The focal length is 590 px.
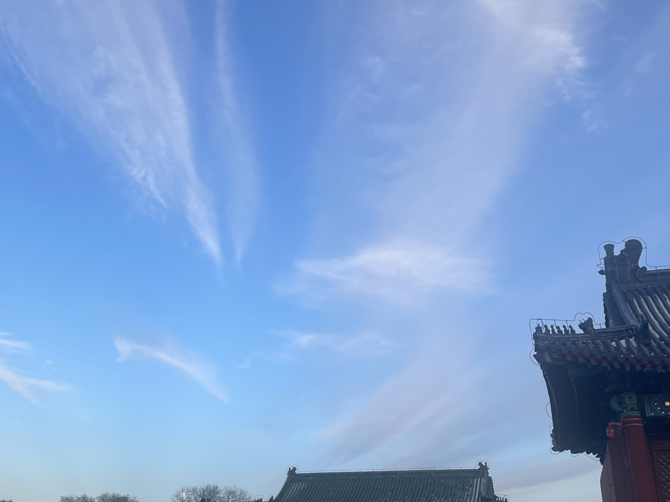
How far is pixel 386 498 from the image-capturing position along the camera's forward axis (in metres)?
31.6

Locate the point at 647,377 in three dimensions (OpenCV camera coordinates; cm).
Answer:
(598, 244, 1133)

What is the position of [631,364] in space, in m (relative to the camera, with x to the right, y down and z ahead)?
(5.38, 2.07, 10.75)

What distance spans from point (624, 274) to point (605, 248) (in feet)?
2.98

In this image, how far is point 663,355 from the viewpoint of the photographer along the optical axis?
35.8ft

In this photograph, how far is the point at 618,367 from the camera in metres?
10.9

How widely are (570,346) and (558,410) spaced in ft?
11.8

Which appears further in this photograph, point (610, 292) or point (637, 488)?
point (610, 292)

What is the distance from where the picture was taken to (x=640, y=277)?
54.2ft

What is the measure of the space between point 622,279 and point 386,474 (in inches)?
871

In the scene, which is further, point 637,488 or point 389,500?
point 389,500

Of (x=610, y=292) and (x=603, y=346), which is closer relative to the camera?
(x=603, y=346)

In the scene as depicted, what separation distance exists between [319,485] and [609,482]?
2347cm

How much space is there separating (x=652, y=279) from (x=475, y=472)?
20.2 m

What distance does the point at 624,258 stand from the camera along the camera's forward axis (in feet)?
55.6

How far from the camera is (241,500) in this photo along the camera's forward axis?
5602 centimetres

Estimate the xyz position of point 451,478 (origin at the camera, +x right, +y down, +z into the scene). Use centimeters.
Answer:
(646, 1271, 3270)

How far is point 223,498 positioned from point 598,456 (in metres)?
45.6

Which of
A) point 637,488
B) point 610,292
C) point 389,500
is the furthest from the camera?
point 389,500

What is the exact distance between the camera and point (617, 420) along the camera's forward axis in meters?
11.6

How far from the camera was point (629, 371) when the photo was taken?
36.1 feet

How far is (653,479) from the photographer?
35.4 feet

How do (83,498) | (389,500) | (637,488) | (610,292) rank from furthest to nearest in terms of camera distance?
(83,498) → (389,500) → (610,292) → (637,488)
